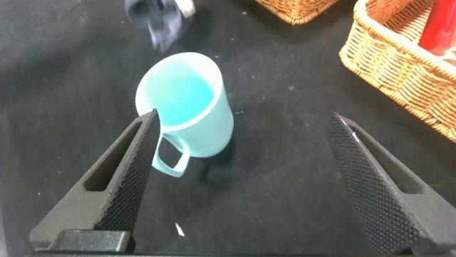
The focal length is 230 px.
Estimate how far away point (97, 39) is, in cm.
40.6
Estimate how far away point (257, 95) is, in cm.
29.2
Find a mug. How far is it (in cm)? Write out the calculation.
Position in the image: (181, 88)
Edge pixels: (169, 57), (197, 156)
Apparent size = √((197 - 169)² + (156 - 57)²) = 103 px
True size ≈ 10.3 cm
Distance from the camera = focal length × true size / apparent size = 230 × 10.3 / 103 = 23.0 cm
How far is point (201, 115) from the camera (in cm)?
18.7
